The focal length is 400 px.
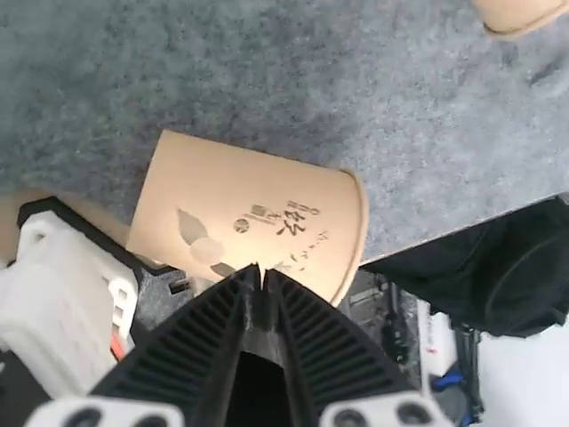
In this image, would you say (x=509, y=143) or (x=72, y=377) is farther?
(x=509, y=143)

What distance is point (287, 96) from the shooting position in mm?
202

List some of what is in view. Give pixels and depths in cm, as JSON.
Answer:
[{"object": "printed paper cup", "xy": [250, 218], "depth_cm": 16.2}]

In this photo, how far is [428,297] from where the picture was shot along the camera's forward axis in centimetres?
79.2

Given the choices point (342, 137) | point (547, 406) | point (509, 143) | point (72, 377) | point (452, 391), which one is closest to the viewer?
point (72, 377)

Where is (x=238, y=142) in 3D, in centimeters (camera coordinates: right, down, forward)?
(-2.8, -3.6, 20.1)

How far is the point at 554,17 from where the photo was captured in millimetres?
182

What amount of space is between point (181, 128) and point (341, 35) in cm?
9.2

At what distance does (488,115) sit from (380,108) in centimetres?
7.7

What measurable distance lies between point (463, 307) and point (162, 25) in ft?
2.46

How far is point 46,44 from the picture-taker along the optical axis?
6.35 inches

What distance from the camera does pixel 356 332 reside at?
3.94 inches

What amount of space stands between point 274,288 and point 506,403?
1.27m

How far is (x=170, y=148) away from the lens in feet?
0.55

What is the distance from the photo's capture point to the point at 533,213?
67.9cm

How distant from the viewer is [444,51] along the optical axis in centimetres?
22.4

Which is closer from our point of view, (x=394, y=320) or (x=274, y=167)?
(x=274, y=167)

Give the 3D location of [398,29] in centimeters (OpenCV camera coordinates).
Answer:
(5.5, -9.7, 21.1)
